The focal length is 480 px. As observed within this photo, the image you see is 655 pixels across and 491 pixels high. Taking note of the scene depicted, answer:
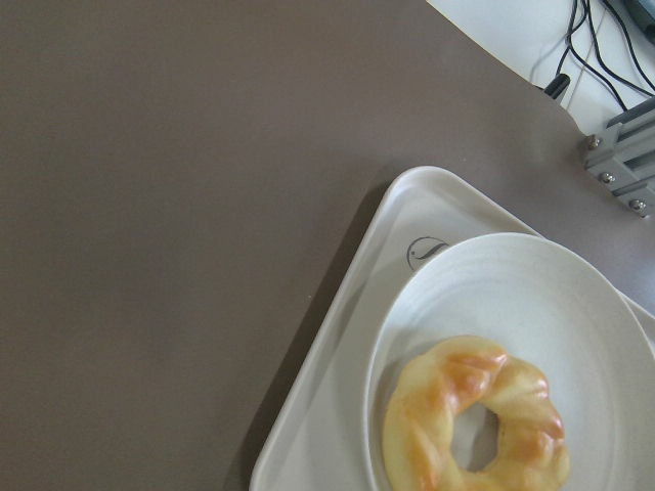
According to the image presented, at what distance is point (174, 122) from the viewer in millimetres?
241

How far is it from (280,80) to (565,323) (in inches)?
9.17

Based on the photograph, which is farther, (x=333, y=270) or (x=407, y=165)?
(x=407, y=165)

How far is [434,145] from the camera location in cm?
30.0

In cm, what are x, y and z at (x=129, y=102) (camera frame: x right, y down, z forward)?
(-9.8, -7.2, 23.5)

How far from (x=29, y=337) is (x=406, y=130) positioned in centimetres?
22.7

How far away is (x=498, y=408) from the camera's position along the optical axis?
0.256m

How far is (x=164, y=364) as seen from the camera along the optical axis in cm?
21.5

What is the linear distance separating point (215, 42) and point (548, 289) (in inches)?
9.87

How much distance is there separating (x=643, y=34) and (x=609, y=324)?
0.495m

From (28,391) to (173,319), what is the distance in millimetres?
63

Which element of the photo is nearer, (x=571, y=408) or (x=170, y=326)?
(x=170, y=326)

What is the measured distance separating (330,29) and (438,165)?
107 millimetres

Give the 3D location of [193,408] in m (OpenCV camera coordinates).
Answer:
(-0.061, 0.073, 0.215)

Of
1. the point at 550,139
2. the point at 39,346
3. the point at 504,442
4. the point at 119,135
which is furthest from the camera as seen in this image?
the point at 550,139

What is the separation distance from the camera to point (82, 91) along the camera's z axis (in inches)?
8.95

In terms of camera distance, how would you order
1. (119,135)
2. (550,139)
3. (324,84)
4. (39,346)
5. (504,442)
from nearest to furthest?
(39,346)
(119,135)
(504,442)
(324,84)
(550,139)

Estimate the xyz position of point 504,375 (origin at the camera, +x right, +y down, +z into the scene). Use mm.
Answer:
(93, 67, 251)

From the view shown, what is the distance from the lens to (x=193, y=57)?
0.253 meters

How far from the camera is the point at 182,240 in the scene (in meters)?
0.230

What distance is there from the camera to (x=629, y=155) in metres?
0.320

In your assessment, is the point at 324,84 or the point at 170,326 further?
the point at 324,84

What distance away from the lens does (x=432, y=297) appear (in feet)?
0.896
